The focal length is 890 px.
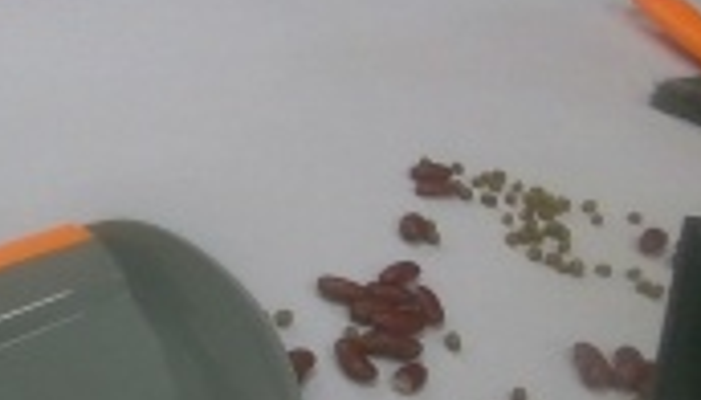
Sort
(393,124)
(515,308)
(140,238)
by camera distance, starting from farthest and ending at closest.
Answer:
(393,124) > (515,308) > (140,238)

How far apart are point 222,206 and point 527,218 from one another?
111 mm

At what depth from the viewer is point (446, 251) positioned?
308 millimetres

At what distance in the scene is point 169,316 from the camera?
23.4cm

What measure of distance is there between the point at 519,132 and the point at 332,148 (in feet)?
0.297

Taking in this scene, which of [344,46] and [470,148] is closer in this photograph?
[470,148]

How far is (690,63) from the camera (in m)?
0.509

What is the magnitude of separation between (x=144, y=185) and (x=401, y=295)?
9.7 centimetres

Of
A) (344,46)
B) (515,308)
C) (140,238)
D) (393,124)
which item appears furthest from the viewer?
(344,46)

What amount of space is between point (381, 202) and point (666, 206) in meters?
0.114

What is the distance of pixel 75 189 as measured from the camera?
0.295 m

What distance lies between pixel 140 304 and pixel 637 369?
142mm

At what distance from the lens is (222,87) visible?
15.18 inches

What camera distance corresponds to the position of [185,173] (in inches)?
12.52

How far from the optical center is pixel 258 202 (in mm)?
312

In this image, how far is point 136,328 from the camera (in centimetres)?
23.7

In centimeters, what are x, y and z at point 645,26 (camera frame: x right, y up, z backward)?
(16.5, 10.0, -55.2)

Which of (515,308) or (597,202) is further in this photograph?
(597,202)

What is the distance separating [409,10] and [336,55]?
8.9 cm

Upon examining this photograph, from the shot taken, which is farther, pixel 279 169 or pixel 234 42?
pixel 234 42

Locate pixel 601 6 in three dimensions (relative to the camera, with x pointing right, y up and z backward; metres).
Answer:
(0.147, 0.117, -0.574)

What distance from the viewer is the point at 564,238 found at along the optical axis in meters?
0.328

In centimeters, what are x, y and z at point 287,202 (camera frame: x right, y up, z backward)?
(-2.3, -0.1, -31.5)
